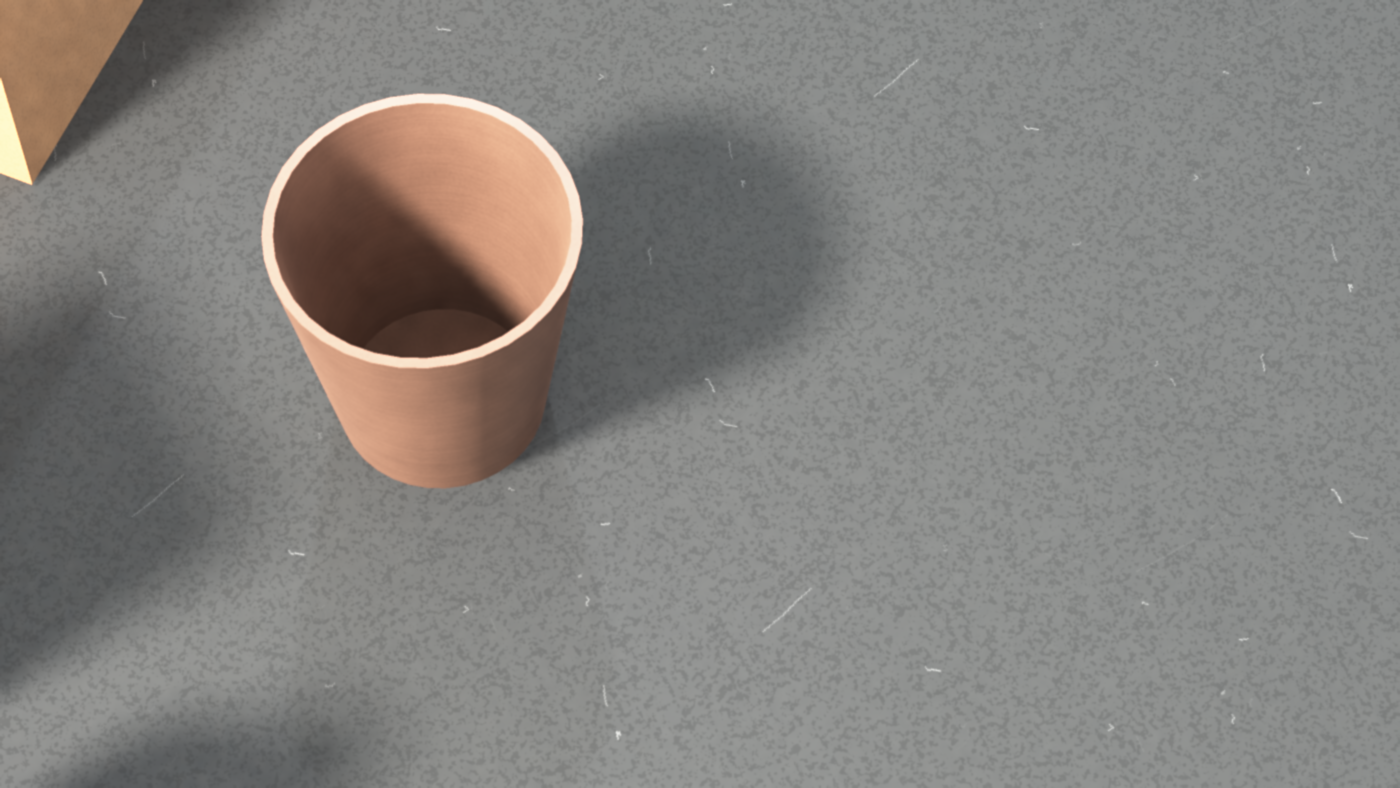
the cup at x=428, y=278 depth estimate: 43 inches
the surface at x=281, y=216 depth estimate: 40 inches
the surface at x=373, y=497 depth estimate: 42 inches
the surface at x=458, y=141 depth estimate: 41 inches
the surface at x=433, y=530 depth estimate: 42 inches
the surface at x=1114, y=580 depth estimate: 42 inches
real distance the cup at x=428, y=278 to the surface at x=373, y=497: 3 inches
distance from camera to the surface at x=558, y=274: 40 inches
